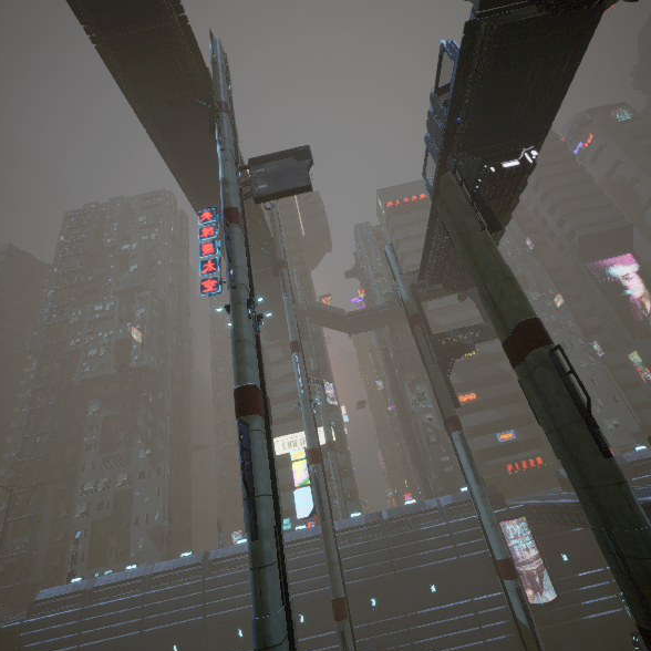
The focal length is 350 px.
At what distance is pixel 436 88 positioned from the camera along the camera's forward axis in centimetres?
1849

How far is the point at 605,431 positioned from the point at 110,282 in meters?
87.1

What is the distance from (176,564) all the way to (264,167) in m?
38.3

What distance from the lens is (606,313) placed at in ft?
177

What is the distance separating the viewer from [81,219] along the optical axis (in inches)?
3065

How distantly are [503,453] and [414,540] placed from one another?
18.5m

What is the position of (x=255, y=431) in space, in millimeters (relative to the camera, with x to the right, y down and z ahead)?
(-2356, 3543, 12025)

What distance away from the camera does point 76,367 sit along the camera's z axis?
204ft

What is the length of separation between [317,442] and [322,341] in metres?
35.0

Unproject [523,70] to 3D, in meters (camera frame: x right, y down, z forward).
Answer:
(8.39, -10.84, 14.67)

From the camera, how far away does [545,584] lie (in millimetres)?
31176

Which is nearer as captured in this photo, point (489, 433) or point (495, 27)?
point (495, 27)

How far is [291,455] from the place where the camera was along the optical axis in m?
27.1

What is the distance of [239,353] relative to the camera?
13.3m

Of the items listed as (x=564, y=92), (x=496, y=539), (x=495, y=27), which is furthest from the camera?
(x=496, y=539)

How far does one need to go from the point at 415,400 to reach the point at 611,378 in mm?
28295

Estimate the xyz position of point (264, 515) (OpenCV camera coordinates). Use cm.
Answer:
(-185, 573, 1086)

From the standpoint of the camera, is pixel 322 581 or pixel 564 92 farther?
pixel 322 581

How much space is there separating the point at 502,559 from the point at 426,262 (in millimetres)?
20312

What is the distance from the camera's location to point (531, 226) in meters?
65.2

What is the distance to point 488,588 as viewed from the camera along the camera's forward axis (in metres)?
31.7

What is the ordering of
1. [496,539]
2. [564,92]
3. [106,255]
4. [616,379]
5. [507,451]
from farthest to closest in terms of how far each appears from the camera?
[106,255]
[616,379]
[507,451]
[496,539]
[564,92]

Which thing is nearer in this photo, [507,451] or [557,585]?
[557,585]
